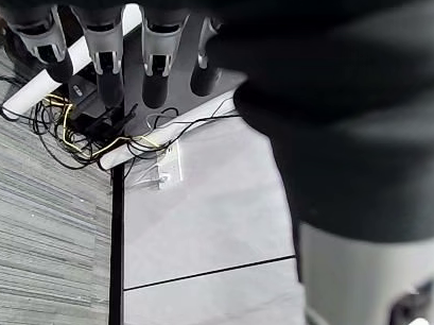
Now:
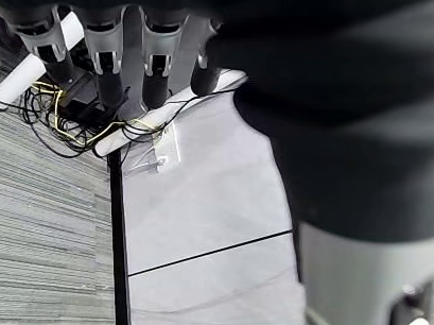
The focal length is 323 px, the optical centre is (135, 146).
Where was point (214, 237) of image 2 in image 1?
[211, 258]
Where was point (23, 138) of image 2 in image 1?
[31, 148]
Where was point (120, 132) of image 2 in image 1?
[125, 147]
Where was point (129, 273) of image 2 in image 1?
[125, 288]
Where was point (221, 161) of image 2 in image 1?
[221, 184]
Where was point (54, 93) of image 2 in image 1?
[64, 106]
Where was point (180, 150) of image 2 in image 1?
[183, 169]
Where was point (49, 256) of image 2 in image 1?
[47, 265]
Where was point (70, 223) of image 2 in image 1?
[70, 234]
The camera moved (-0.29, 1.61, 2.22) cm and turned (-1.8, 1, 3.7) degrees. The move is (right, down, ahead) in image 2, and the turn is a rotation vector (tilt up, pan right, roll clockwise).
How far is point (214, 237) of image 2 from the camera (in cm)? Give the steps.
Same point in image 1: (211, 258)
Lens distortion: small
Corrected for the turn = (211, 258) rotated by (1.8, -1, -3.7) degrees = (211, 241)
Shift in y = 241 − 237 = 4 px, too small to triangulate
Depth ≈ 71.6 cm
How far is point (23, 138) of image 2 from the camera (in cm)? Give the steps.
Same point in image 1: (31, 148)
Lens distortion: small
Corrected for the turn = (31, 148) rotated by (1.8, -1, -3.7) degrees = (25, 145)
Shift in y = 145 − 138 = 7 px, too small to triangulate
Depth ≈ 80.1 cm
